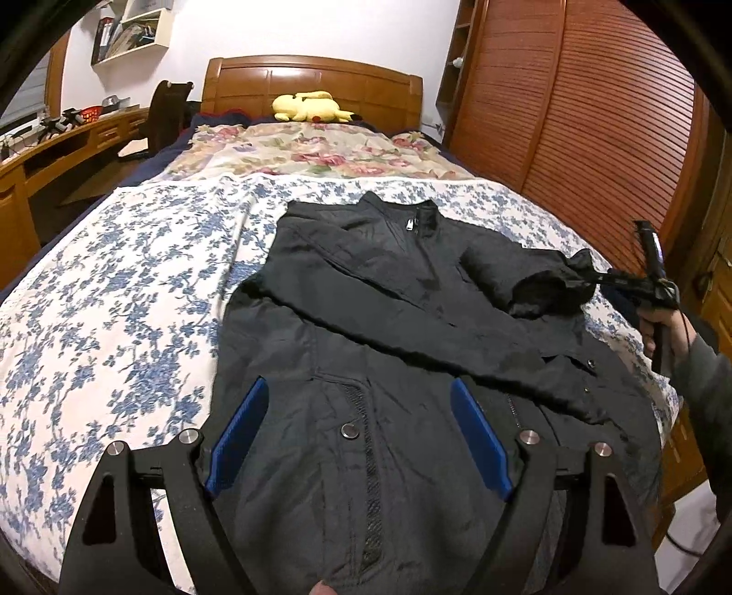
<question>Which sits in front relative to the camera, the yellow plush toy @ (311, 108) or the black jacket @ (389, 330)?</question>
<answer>The black jacket</answer>
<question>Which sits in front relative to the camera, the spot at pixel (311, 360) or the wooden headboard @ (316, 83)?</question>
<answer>The spot at pixel (311, 360)</answer>
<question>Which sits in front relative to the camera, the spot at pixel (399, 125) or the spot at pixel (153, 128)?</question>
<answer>The spot at pixel (153, 128)</answer>
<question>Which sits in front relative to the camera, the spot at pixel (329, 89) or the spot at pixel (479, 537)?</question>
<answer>The spot at pixel (479, 537)</answer>
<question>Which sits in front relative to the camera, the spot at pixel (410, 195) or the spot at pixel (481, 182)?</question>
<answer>The spot at pixel (410, 195)</answer>
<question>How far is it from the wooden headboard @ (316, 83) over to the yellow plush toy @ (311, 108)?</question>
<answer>24.1 cm</answer>
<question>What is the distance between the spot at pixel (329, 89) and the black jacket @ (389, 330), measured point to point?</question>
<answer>155.4 cm</answer>
